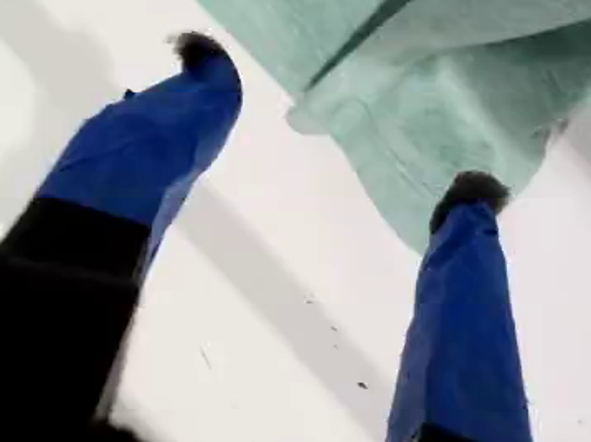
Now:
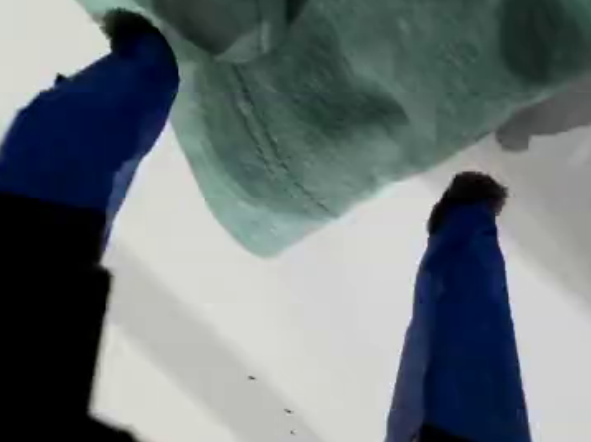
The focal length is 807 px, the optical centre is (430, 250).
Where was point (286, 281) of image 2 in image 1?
[342, 215]
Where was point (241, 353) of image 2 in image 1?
[303, 278]
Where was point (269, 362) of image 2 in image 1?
[324, 284]
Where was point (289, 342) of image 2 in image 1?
[340, 266]
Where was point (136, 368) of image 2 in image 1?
[218, 296]
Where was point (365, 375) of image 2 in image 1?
[396, 292]
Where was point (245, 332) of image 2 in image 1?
[307, 259]
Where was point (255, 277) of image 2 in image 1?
[318, 212]
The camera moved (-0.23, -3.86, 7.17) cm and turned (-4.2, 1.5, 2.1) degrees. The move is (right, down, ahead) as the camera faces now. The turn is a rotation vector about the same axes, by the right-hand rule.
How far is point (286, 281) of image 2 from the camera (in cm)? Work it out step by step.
Same point in image 1: (342, 215)
Lens distortion: small
With the camera's turn undone = (342, 215) rotated by (4.2, -1.5, -2.1) degrees = (318, 159)
Shift in y = 159 - 281 = -122 px
Pixels from centre = 159 - 250 = -91 px
Depth = (focal length * move down - pixels from centre * move ahead) / shift = (807 * (-3.86) - (-91) * 7.17) / (-122) = (-3115.02 - (-652.47)) / (-122) = -2462.55 / (-122) = 20.2 cm
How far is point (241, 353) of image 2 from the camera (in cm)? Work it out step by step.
Same point in image 1: (303, 278)
Lens distortion: small
With the camera's turn undone = (303, 278) rotated by (4.2, -1.5, -2.1) degrees = (281, 224)
Shift in y = 224 - 353 = -129 px
Pixels from centre = 224 - 250 = -26 px
Depth = (focal length * move down - pixels from centre * move ahead) / shift = (807 * (-3.86) - (-26) * 7.17) / (-129) = (-3115.02 - (-186.42)) / (-129) = -2928.6 / (-129) = 22.7 cm
